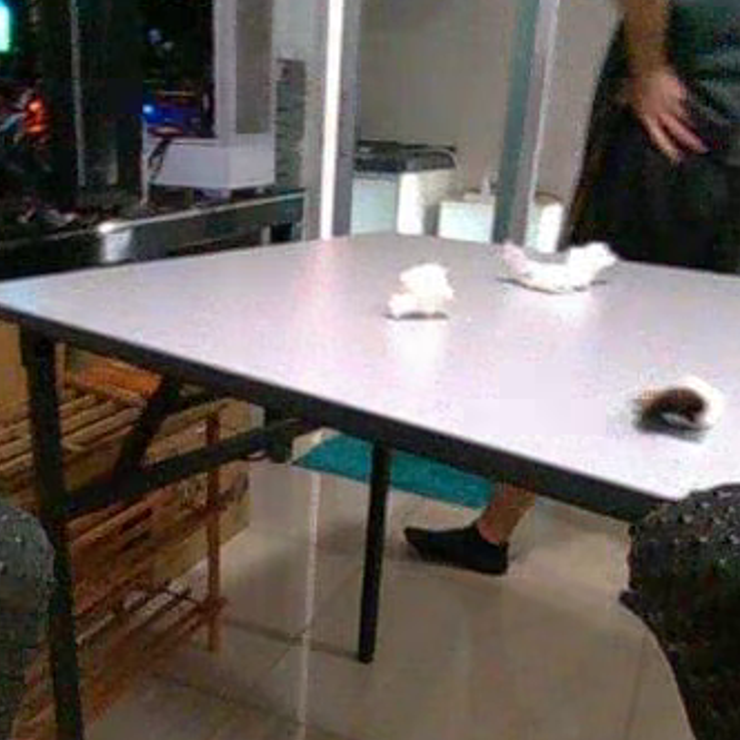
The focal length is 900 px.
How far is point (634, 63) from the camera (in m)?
1.285
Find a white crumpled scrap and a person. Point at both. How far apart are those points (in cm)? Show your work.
White crumpled scrap: at (420, 290), depth ≈ 80.6 cm
Person: at (709, 70), depth ≈ 124.9 cm
Difference across the image ≈ 61.1 cm
Depth difference = 124.9 - 80.6 = 44.3 cm
Distance = sqrt(difference across the image^2 + depth difference^2) = sqrt(61.1^2 + 44.3^2) = 75.5 cm
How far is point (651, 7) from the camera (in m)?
1.229
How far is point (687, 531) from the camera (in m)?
0.092
